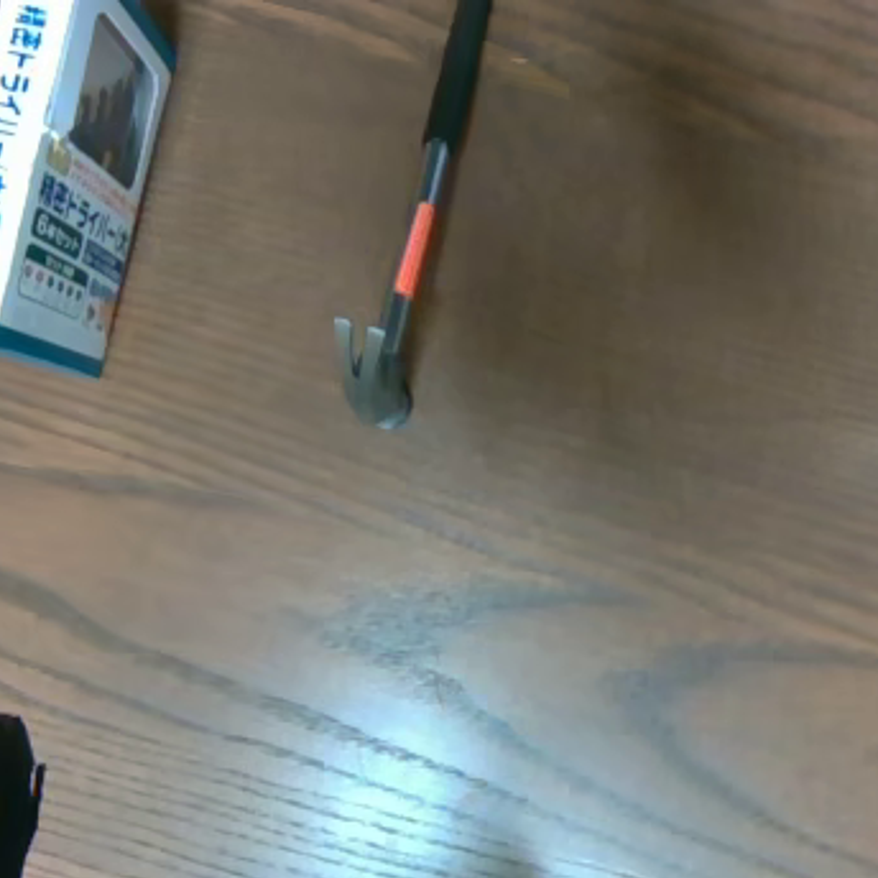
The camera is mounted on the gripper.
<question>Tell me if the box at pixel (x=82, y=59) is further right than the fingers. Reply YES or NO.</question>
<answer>NO</answer>
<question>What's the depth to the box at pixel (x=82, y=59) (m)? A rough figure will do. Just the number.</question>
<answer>0.26</answer>
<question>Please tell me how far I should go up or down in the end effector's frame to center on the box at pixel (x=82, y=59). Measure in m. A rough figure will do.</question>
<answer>0.07 up</answer>
